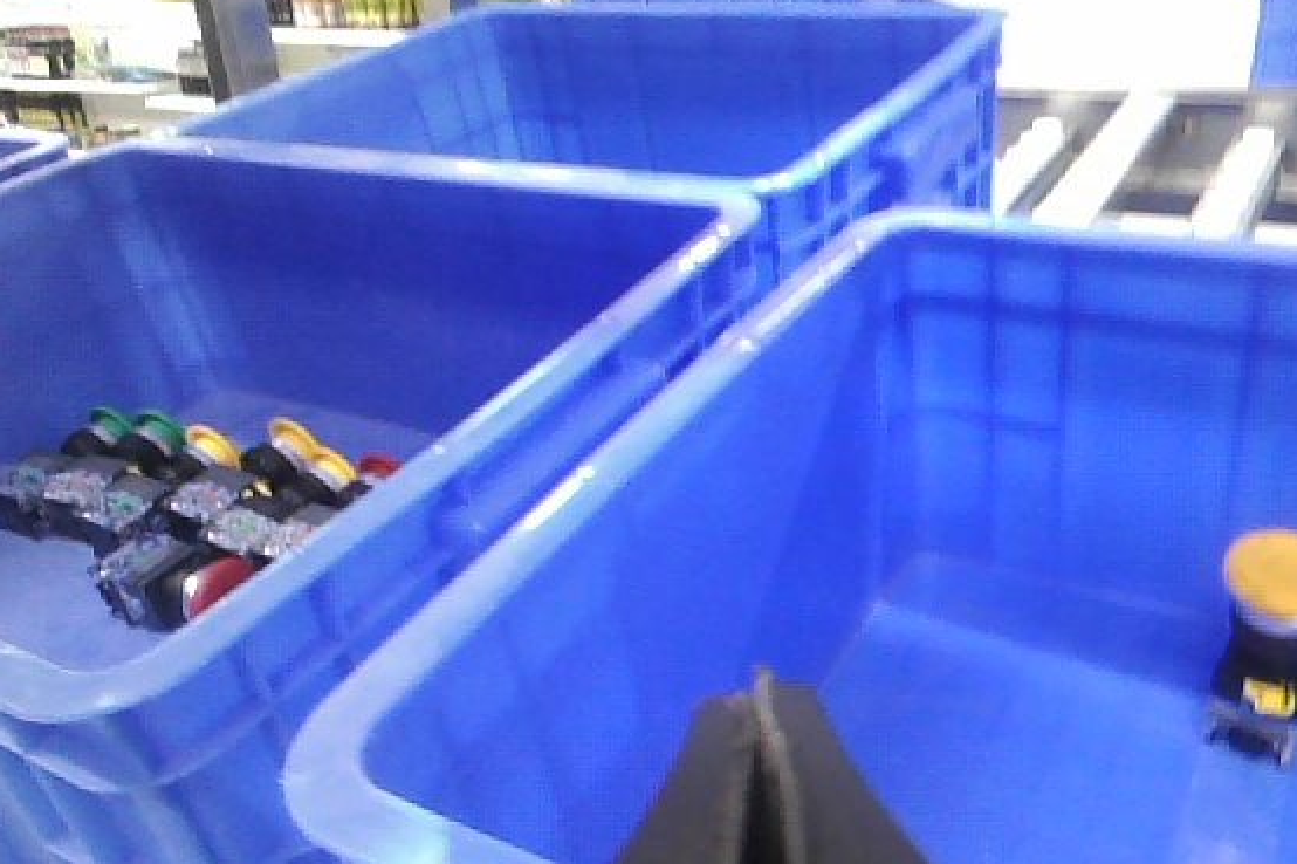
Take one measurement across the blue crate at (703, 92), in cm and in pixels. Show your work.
Actual size ≈ 44.1 cm
Opposite edges: (326, 142), (991, 142)
Size in the image = 991 − 326 = 665 px
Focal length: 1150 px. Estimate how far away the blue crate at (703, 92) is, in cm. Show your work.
Depth = focal length × actual size / size in the image = 1150 × 44.1 / 665 = 76.3 cm
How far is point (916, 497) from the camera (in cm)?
50.4
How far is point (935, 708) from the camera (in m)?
0.449
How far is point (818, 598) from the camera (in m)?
0.448
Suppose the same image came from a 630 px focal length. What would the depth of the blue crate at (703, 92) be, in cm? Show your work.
Depth = focal length × actual size / size in the image = 630 × 44.1 / 665 = 41.8 cm
